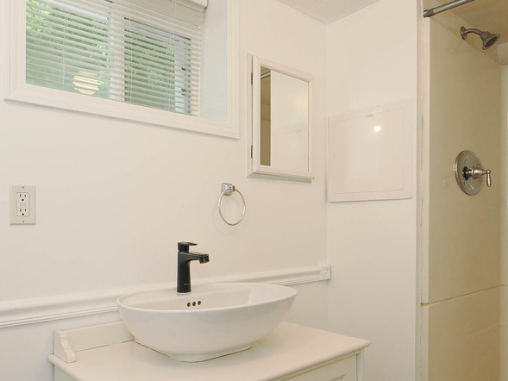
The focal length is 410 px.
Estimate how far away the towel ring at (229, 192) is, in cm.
169.2
